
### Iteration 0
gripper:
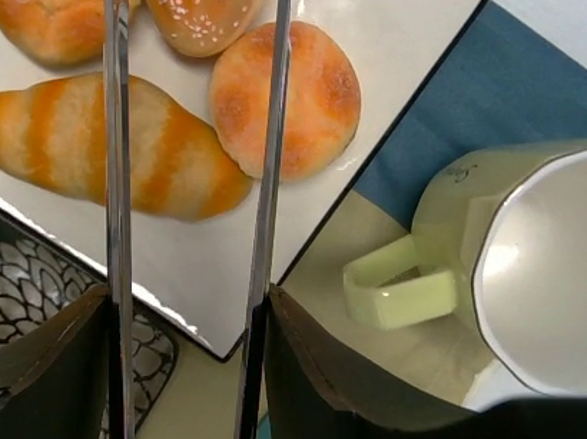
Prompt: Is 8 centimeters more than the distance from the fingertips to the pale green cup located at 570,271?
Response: no


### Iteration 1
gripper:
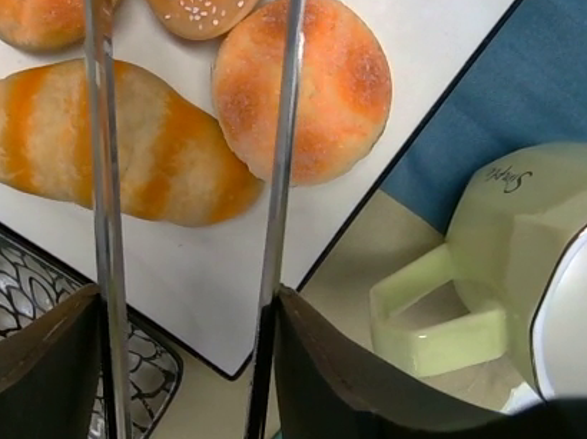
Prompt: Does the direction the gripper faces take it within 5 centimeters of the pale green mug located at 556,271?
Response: no

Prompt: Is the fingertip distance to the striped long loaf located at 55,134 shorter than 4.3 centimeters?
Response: no

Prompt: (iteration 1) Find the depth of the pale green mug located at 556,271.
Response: 14.0 centimeters or so.

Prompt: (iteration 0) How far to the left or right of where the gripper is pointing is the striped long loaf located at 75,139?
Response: Best guess: 5.4 centimeters to the left.

